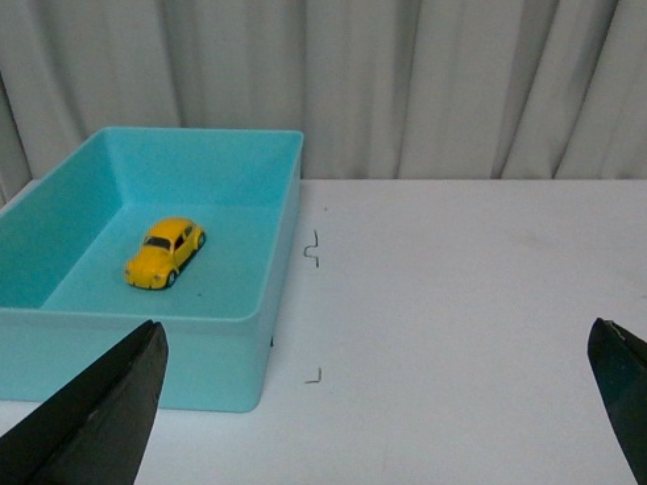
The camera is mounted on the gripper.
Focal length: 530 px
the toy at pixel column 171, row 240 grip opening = 4.7 cm.
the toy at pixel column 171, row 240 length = 8.1 cm.
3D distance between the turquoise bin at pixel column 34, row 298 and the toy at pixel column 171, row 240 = 13.0 cm.
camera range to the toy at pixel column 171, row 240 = 50.2 cm.
